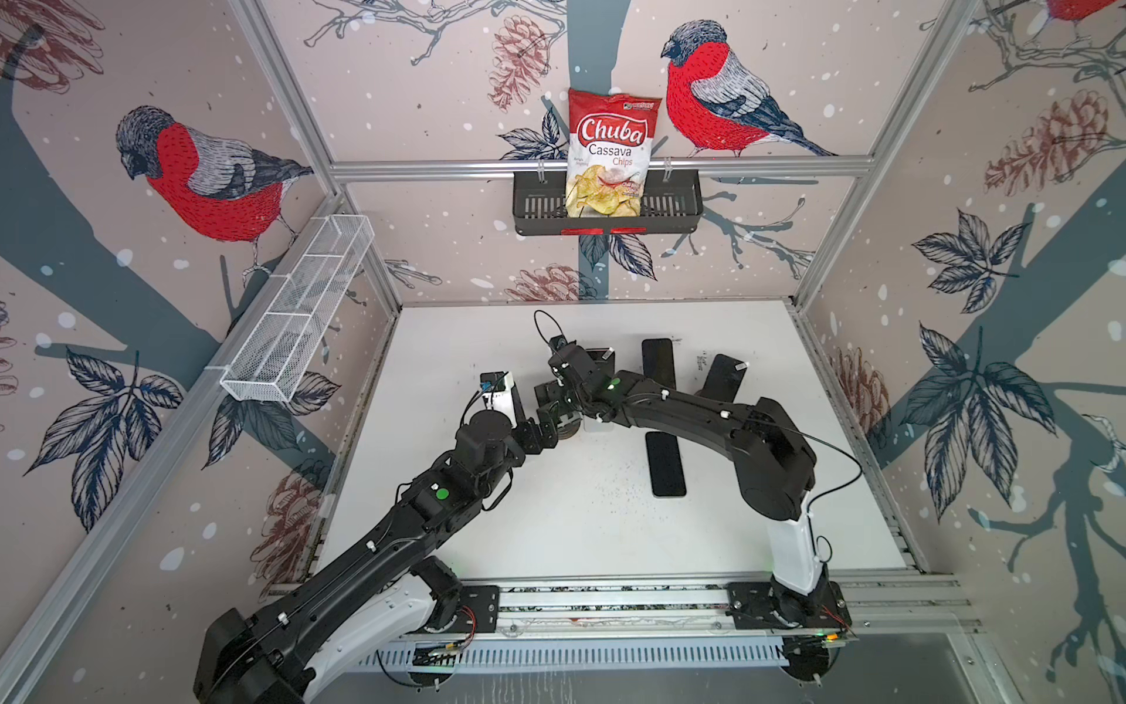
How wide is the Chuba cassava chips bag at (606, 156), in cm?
16.7
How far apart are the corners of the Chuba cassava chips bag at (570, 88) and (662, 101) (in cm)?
18.5
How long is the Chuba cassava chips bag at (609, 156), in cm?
24.1
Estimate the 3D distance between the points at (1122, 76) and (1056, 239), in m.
0.19
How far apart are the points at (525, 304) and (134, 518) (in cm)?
90.5
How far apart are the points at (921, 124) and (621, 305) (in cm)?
76.9
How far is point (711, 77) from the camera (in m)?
0.85
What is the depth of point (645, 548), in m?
0.83
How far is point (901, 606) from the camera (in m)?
0.76
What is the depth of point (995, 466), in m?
0.69
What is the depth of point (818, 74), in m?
0.84
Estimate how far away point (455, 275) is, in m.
1.21
